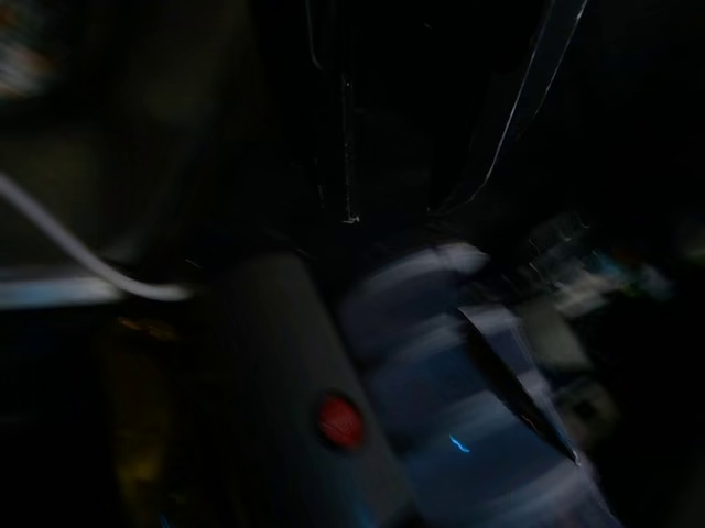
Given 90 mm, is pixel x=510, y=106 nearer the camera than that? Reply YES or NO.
YES
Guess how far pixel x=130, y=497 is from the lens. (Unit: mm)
~391 mm
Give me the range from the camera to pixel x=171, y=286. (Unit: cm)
~40.1 cm
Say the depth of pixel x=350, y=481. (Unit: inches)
~13.6 in
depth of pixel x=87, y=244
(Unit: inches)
~14.7 in
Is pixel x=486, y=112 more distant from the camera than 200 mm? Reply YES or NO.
NO
